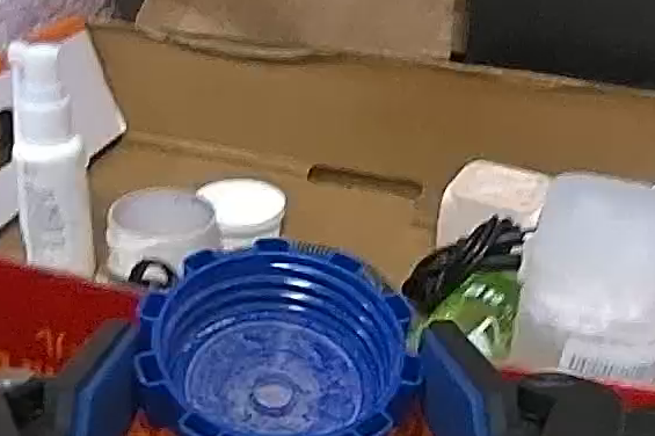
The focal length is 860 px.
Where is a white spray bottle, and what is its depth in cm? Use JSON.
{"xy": [50, 155], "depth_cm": 31.9}
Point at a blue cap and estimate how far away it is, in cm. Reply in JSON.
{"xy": [276, 360], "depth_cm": 15.1}
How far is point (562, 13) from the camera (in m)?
0.41
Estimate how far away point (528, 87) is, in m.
0.40
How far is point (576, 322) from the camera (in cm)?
21.2
